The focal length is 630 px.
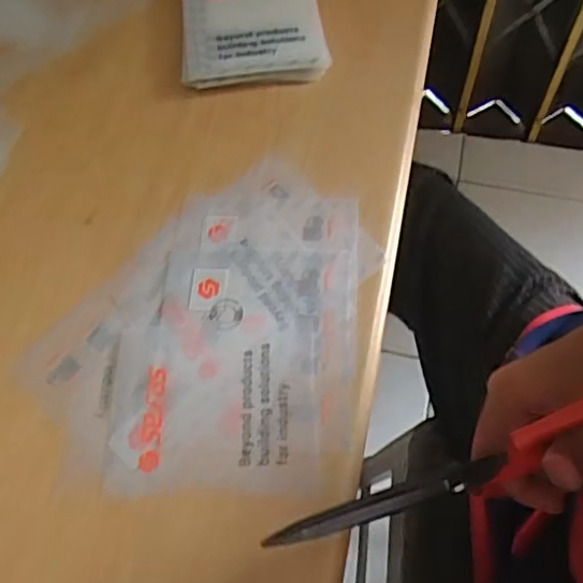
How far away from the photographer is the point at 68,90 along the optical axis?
17.74 inches

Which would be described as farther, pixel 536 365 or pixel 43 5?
pixel 43 5

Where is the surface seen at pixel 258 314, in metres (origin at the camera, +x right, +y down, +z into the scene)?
(-0.019, 0.012, 0.372)

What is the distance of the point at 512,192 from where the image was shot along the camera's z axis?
4.264ft

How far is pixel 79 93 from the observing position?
0.449m

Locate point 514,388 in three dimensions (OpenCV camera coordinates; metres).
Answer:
(0.117, 0.050, 0.333)

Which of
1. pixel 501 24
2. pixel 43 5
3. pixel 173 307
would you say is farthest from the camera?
pixel 501 24

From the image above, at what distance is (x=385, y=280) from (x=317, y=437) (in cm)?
10.1

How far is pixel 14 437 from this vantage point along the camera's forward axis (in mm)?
350

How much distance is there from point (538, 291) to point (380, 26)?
0.919 ft

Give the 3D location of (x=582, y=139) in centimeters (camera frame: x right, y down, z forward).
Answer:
(64.5, -33.8, 134.5)

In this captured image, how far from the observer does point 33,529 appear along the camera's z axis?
32.9cm

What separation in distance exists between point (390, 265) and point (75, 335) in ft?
0.621

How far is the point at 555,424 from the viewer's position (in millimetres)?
295

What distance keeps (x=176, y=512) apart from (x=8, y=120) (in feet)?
0.963

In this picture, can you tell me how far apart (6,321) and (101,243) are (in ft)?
0.230

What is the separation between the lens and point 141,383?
35.7cm

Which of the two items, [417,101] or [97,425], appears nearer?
[97,425]

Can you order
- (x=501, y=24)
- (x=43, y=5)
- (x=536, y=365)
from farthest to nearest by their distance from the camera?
1. (x=501, y=24)
2. (x=43, y=5)
3. (x=536, y=365)

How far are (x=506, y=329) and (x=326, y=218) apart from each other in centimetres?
25.0

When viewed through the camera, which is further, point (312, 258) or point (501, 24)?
point (501, 24)

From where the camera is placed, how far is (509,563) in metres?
0.405

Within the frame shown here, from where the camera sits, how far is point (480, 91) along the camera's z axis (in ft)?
4.316
